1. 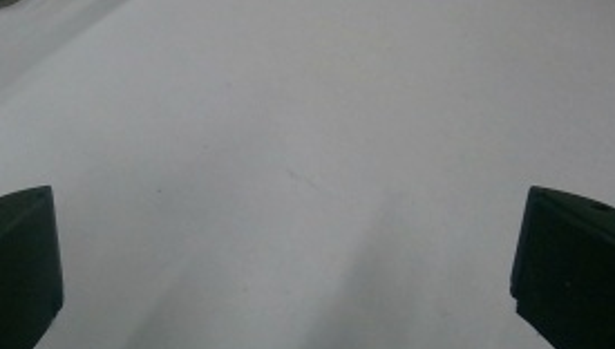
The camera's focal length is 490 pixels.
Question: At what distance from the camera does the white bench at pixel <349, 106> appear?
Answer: 18.3 cm or so.

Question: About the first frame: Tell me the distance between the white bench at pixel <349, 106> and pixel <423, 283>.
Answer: About 6.9 cm, straight-line.

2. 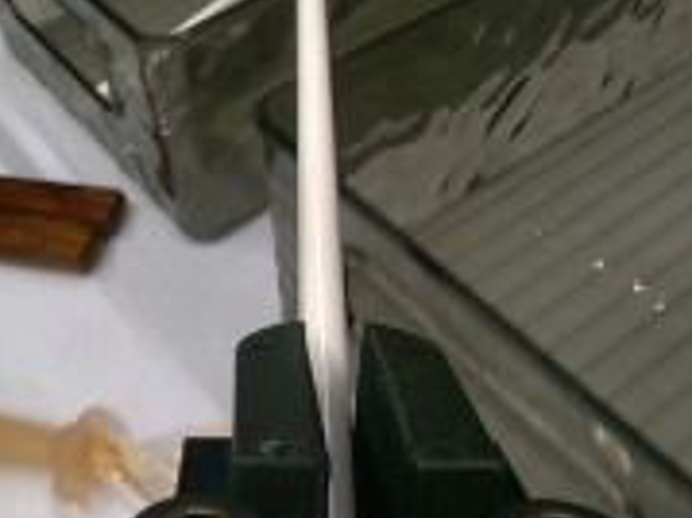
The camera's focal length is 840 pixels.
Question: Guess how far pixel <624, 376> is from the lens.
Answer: Estimated at 23.3 cm.

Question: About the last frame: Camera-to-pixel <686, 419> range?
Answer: Roughly 22.5 cm.

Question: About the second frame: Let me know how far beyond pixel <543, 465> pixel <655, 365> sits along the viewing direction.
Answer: 7.0 cm behind.

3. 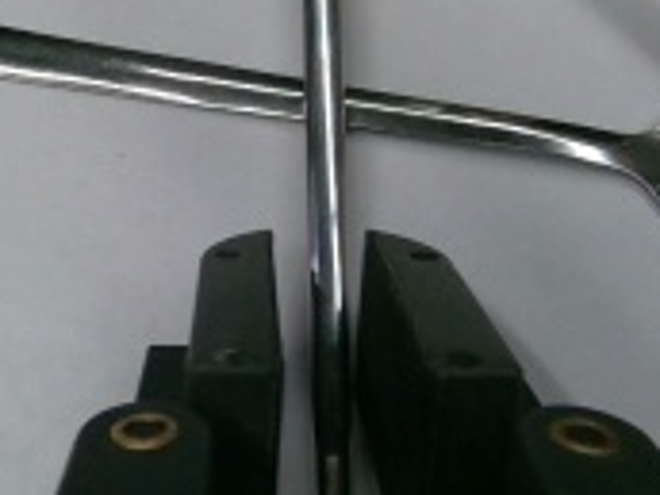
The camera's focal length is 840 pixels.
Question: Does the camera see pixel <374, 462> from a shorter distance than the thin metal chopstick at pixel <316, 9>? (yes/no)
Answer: Yes.

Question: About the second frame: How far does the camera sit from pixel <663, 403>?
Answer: It's roughly 22.8 cm from the lens.

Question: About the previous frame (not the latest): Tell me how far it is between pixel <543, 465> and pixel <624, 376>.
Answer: Roughly 7.7 cm in a straight line.

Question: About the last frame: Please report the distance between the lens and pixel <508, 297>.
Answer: Somewhere near 11.6 cm.

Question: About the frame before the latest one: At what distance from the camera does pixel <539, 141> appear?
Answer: 29.1 cm or so.

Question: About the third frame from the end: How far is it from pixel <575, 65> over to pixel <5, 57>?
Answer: approx 23.4 cm

